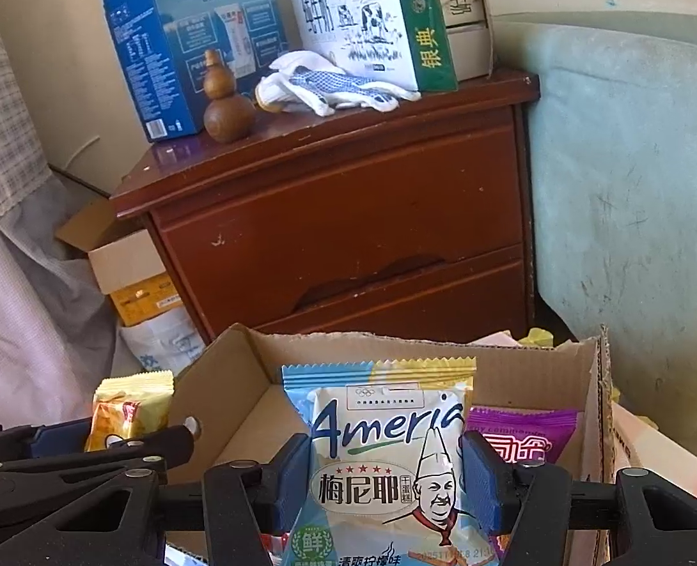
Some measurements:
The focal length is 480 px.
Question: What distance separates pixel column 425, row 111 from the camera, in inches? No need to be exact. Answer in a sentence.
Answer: Seen from the camera, pixel column 425, row 111 lies at a depth of 19 inches.

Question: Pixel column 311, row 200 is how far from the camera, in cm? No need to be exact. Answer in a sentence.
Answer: Relative to the camera, pixel column 311, row 200 sits at a depth of 52 centimeters.

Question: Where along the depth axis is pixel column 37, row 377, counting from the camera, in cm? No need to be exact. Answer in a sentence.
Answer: Seen from the camera, pixel column 37, row 377 lies at a depth of 58 centimeters.

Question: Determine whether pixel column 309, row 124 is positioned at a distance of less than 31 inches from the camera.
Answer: yep

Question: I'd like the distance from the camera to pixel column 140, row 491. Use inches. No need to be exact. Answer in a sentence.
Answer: The camera sees pixel column 140, row 491 at a depth of 3 inches.

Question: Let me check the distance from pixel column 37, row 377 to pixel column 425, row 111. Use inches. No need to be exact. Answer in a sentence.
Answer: The distance from pixel column 37, row 377 to pixel column 425, row 111 is 25 inches.

